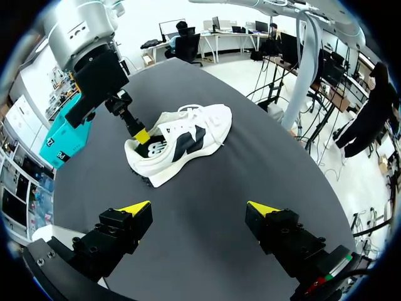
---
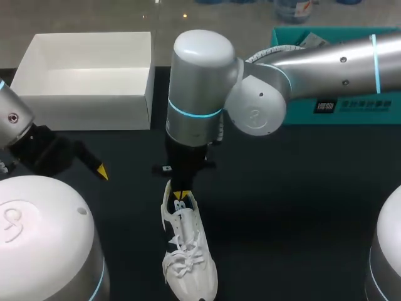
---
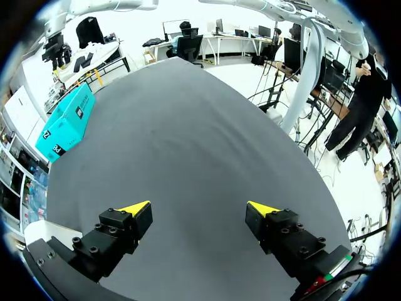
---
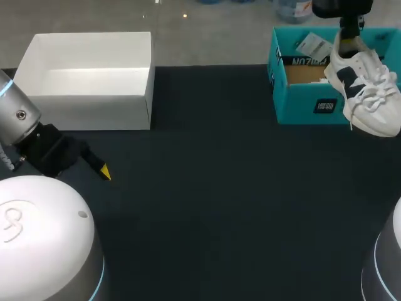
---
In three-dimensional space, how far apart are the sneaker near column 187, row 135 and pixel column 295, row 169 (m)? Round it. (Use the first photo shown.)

roughly 0.28 m

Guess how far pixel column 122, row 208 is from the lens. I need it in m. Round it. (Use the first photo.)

roughly 0.27 m

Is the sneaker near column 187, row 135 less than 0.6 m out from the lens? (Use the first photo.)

yes

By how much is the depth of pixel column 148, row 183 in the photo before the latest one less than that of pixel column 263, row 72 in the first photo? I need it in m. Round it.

1.84 m

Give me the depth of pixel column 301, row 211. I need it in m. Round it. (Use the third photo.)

roughly 0.22 m

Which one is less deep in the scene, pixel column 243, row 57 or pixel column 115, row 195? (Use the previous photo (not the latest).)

pixel column 115, row 195

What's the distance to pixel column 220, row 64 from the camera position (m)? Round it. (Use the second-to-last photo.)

roughly 2.64 m

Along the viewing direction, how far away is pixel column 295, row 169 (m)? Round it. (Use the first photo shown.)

roughly 0.27 m

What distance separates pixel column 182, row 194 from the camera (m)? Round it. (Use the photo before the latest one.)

roughly 0.27 m

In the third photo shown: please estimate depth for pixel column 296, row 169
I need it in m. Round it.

roughly 0.28 m

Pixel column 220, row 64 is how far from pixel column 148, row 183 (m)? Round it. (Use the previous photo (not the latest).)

roughly 3.30 m

